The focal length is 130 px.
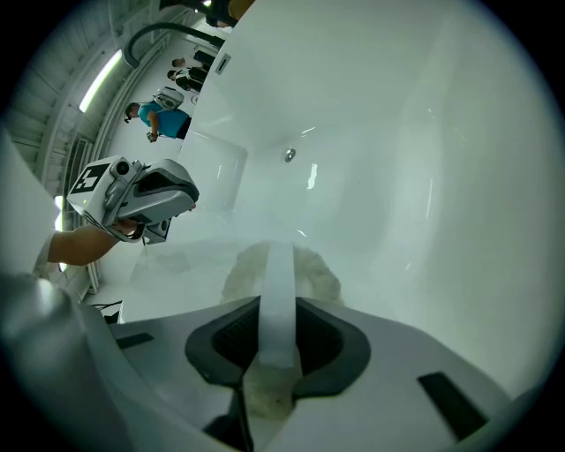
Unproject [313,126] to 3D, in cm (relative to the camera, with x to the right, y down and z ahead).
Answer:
(11.6, -41.0, 42.9)

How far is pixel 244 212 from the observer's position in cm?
76.0

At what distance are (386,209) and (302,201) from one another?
27.3 cm

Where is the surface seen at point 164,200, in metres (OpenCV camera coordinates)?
(-0.116, -0.031, 0.103)

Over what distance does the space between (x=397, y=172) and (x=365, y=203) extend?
114 millimetres

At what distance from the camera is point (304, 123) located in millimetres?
433

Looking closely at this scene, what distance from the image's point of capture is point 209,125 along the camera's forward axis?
653 mm

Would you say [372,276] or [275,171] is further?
[275,171]

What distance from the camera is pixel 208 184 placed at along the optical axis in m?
0.865

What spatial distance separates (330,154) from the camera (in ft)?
1.321

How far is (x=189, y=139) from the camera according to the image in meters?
0.735

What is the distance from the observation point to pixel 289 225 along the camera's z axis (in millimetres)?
505

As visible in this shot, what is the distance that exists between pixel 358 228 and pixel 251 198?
0.588 metres

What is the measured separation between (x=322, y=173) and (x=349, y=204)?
5.91 inches

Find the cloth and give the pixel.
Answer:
[318,277]

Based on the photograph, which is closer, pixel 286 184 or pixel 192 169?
pixel 286 184

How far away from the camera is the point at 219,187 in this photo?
2.920 feet

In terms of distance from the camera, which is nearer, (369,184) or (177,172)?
(177,172)
